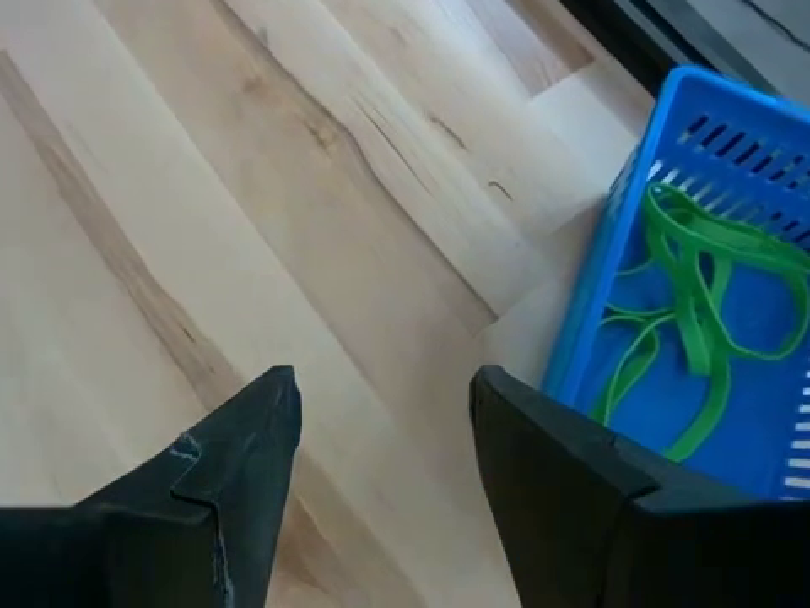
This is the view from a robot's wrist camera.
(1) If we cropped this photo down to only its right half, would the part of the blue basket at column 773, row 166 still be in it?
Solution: yes
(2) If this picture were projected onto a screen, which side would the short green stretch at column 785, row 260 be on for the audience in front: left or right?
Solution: right
